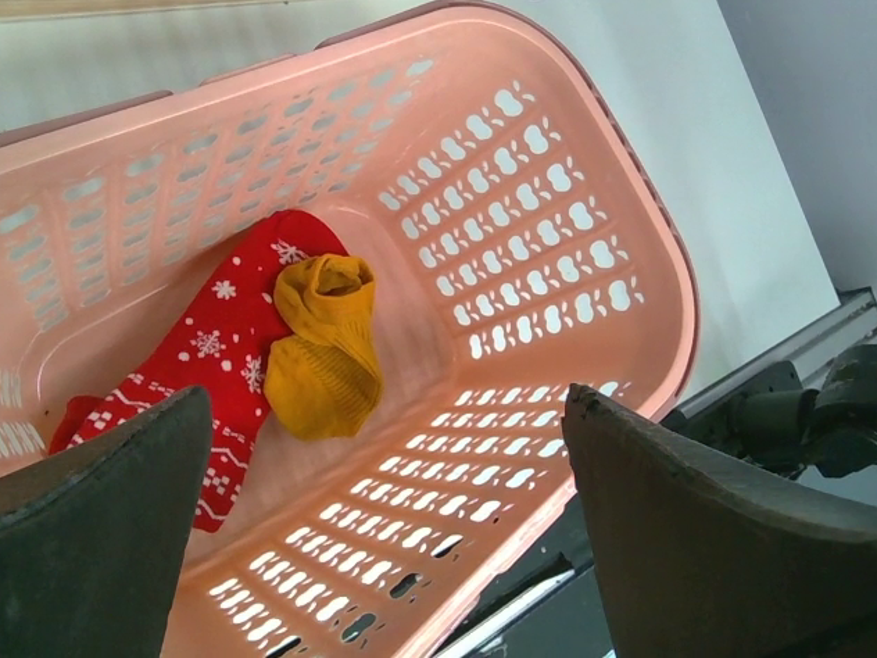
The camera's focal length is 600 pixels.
Would it be wrong to say the part of the pink basket located at column 579, row 242 is in the right half of the picture?
no
Which side of the frame should the arm head for if it wants to avoid the pink basket located at column 579, row 242: left or right?
left
If you cut the picture in two and binned the half with the red sock located at column 218, row 339, which half, right or left, did you bin?
left
